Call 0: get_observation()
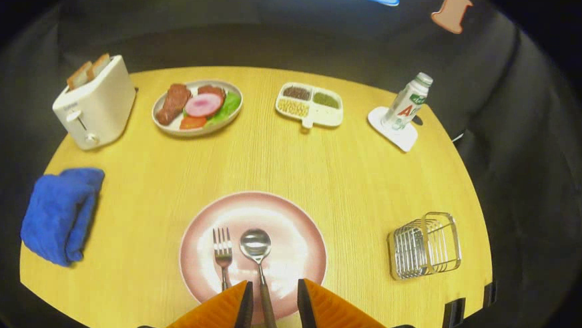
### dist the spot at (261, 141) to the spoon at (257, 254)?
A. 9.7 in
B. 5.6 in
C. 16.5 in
A

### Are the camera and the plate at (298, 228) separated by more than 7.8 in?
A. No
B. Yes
B

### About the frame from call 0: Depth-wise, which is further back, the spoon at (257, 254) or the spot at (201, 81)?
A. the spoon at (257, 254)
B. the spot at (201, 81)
B

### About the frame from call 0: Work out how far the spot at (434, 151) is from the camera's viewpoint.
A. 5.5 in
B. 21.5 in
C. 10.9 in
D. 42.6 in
B

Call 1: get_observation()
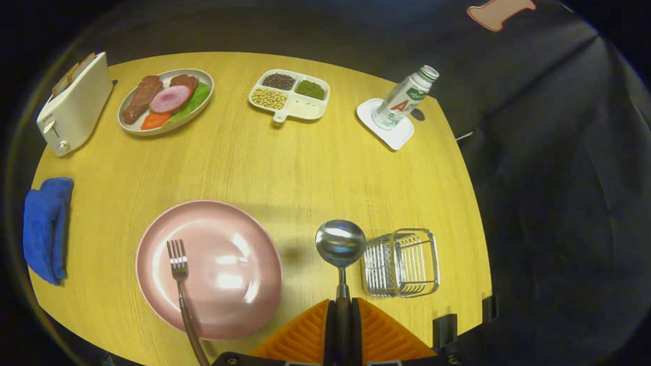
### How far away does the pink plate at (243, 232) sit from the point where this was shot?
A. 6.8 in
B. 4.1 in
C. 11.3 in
C

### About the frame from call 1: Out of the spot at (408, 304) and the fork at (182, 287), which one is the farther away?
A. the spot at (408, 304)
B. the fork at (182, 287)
A

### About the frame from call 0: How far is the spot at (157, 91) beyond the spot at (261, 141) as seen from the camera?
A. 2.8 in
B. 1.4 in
A

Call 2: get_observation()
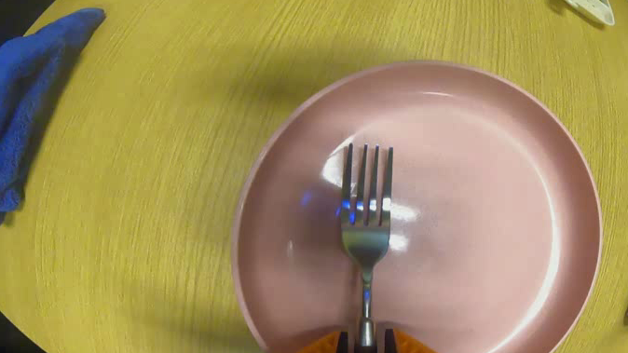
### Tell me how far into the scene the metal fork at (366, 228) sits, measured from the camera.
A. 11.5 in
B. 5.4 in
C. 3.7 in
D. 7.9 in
B

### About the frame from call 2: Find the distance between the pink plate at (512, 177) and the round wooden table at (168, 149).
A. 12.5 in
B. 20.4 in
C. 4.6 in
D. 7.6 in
D

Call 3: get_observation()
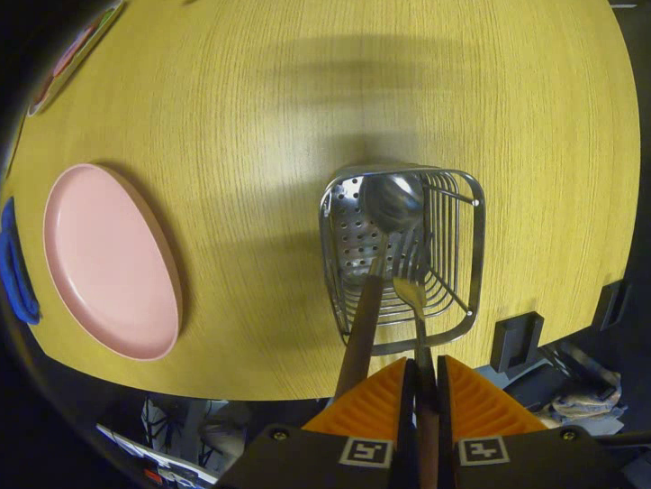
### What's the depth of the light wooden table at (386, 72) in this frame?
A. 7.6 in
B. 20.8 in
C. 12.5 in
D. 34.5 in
A

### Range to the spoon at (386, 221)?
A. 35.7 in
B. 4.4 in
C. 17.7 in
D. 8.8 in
D

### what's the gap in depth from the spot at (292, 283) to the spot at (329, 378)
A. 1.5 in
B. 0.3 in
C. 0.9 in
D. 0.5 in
A

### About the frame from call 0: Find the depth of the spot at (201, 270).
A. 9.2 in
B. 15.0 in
A

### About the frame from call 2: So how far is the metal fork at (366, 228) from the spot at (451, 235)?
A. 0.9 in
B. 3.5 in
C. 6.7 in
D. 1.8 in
D

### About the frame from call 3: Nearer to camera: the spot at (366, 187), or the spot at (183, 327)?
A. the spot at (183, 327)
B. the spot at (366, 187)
B

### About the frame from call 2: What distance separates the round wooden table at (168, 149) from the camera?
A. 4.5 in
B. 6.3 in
B

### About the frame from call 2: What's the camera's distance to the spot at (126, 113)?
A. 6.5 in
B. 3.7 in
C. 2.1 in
A

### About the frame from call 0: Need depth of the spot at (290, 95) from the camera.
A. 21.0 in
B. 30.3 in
A

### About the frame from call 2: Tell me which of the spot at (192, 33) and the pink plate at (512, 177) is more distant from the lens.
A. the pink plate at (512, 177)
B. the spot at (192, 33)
B

